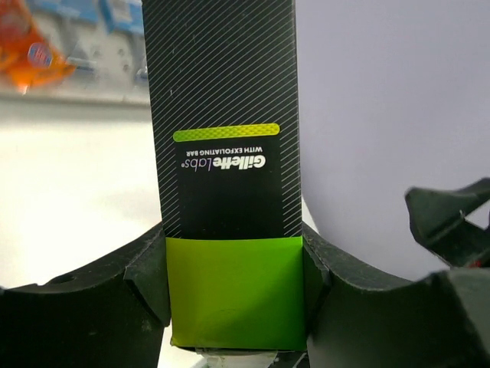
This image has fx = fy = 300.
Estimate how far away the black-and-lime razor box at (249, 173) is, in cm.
11.6
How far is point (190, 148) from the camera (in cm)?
11.3
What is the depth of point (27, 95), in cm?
36.2
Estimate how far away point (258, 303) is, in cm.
11.2
